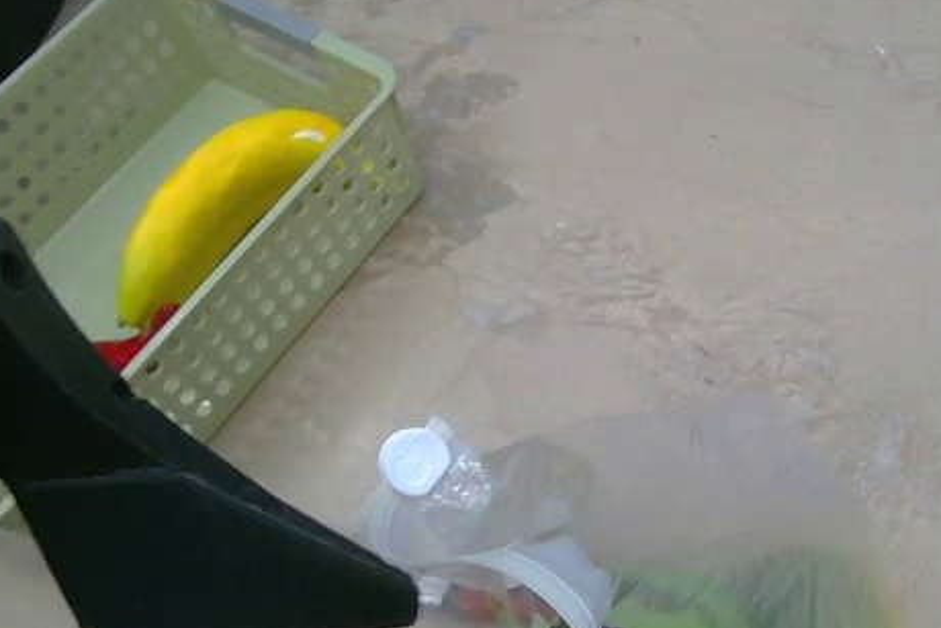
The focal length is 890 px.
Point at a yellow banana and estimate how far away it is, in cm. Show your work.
Location: (230, 178)
Edge pixels: (117, 303), (294, 111)
Span in the image = sqrt((294 - 117)^2 + (303 - 111)^2) = 261 px
True span ≈ 13.7 cm
Distance = focal length * true span / span in the image = 890 * 13.7 / 261 = 46.7 cm
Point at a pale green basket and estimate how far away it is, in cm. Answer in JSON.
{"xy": [176, 56], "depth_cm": 55.0}
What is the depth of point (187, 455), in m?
0.185
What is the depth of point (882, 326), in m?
0.446
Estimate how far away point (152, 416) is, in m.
0.184
